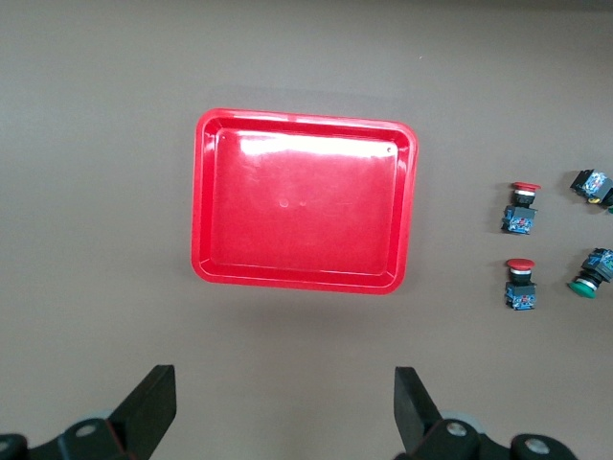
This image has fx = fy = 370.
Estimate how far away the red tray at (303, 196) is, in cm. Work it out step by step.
True size ≈ 33.0 cm
Edge pixels: (194, 193), (410, 209)
Size in pixels = √((410 - 194)² + (209 - 193)²) = 217 px
Distance = focal length × true size / size in pixels = 370 × 33.0 / 217 = 56.3 cm
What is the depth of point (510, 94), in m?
0.57
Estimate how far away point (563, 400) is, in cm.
63.2
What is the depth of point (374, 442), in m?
0.64
